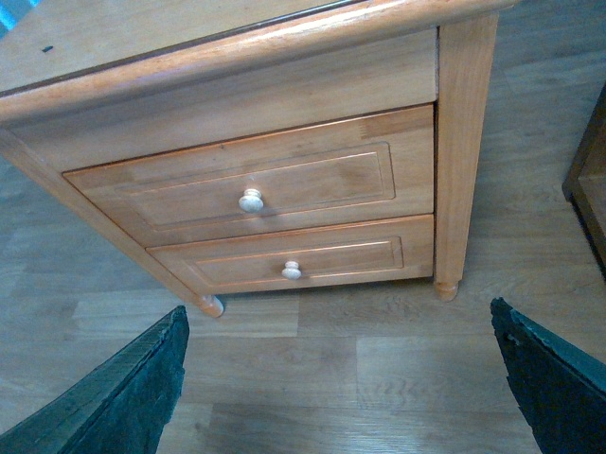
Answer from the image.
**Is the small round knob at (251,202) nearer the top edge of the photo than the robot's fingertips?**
Yes.

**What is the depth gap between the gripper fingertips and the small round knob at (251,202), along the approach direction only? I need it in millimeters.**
Around 273 millimeters forward.

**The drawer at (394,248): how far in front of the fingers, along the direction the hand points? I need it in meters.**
Around 0.327 meters to go.

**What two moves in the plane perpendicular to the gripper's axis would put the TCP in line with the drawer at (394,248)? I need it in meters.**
You'd move 0.106 meters right and 0.188 meters down.

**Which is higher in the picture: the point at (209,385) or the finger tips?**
The finger tips are higher in the picture.

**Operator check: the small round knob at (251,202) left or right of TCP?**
left

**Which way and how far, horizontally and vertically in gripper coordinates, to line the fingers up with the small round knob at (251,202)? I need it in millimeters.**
Move 62 millimeters left and 98 millimeters down.

